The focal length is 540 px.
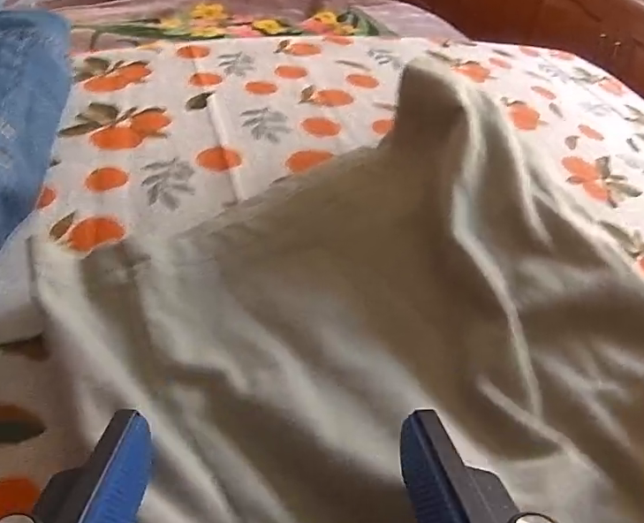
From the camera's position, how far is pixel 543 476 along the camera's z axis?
12.7 cm

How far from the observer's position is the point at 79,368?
13.1 centimetres

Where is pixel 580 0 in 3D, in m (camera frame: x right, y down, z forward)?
(0.789, -0.786, 1.373)

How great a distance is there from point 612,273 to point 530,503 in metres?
0.101

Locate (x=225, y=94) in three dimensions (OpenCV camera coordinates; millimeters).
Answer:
(-53, -94, 293)

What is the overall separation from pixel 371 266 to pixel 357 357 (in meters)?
0.040

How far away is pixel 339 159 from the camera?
0.240 metres

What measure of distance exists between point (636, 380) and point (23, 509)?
19.0 cm

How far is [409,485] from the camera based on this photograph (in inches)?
4.12

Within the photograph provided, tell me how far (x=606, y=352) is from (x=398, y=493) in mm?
91

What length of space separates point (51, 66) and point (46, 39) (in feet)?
0.084

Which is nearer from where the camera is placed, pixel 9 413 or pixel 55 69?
pixel 9 413

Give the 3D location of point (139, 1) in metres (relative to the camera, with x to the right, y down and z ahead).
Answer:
(-0.431, -0.643, 1.171)

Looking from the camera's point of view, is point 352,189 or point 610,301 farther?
point 352,189

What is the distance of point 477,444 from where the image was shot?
13.7 centimetres

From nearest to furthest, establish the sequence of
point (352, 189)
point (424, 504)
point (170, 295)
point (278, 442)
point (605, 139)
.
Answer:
1. point (424, 504)
2. point (278, 442)
3. point (170, 295)
4. point (352, 189)
5. point (605, 139)

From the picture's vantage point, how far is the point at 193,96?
11.35 inches

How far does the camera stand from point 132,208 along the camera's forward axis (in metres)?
0.212

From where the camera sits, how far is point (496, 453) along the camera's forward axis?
134mm

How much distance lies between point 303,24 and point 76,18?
516 millimetres

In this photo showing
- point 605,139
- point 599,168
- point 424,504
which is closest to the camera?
point 424,504

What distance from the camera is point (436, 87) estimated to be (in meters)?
0.222

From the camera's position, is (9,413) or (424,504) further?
(9,413)
